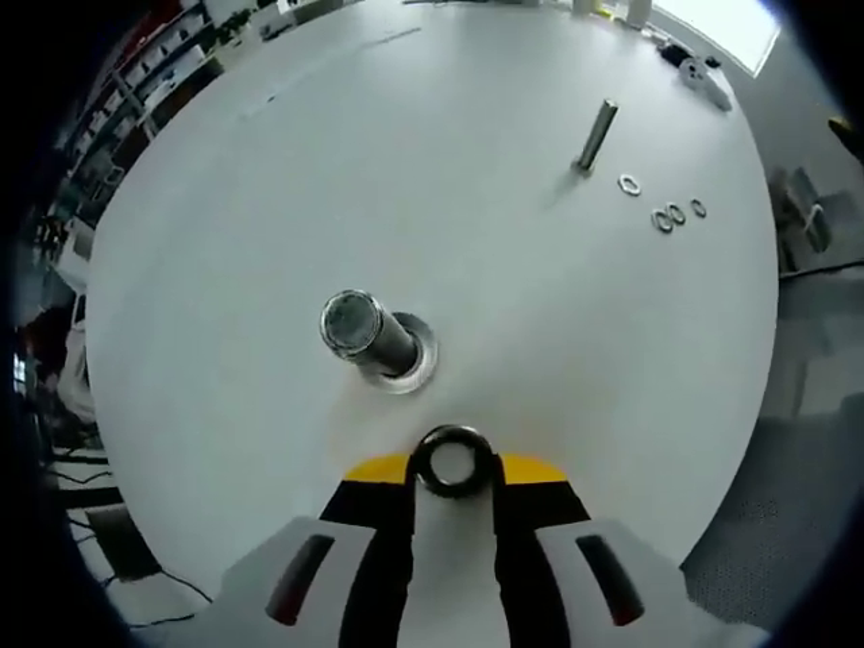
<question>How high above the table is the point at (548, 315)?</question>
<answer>0 millimetres</answer>
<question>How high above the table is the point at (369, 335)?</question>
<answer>66 millimetres</answer>
